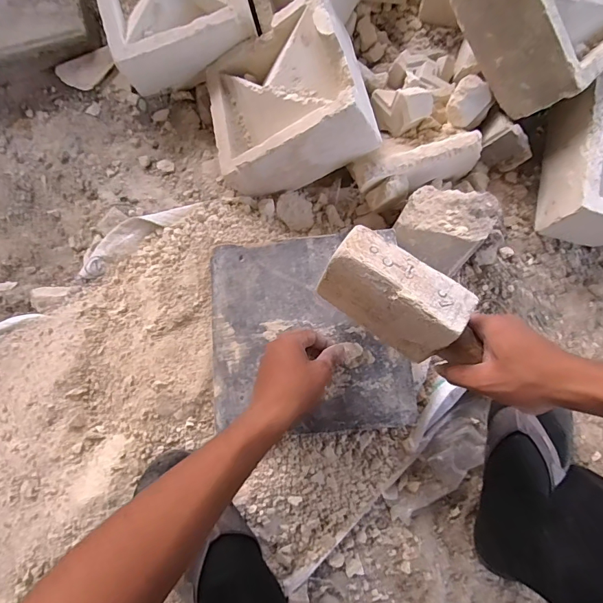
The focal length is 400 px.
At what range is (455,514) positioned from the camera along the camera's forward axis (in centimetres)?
52.4

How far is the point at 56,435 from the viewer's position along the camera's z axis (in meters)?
0.497

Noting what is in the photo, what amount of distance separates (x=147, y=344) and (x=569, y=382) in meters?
0.450

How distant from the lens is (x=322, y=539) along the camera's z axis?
51.5 cm

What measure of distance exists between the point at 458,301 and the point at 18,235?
0.633m

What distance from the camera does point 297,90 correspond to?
1.699 feet

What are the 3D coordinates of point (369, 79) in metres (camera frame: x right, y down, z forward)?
(0.100, -0.327, 0.585)

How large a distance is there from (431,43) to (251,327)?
565mm

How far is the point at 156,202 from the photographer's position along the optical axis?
0.591 m

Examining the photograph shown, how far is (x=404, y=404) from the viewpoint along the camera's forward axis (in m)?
0.479

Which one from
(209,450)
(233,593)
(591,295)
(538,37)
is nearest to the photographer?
(209,450)

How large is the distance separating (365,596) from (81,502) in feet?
1.236

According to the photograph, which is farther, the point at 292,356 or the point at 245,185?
the point at 245,185

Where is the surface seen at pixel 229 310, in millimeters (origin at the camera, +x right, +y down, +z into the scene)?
(-93, 12, 507)

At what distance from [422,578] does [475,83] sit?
0.665 metres

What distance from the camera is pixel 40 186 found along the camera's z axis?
0.617 metres

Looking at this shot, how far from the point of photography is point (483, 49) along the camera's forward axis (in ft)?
1.735

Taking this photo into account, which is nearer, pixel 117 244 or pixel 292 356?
pixel 292 356

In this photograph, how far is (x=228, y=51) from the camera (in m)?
0.568

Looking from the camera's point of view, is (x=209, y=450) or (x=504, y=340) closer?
(x=209, y=450)

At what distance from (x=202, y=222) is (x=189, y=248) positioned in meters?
0.046

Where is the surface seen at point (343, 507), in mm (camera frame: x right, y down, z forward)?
(54, 264, 511)

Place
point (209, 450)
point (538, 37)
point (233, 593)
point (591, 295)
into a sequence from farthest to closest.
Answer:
point (591, 295) → point (538, 37) → point (233, 593) → point (209, 450)
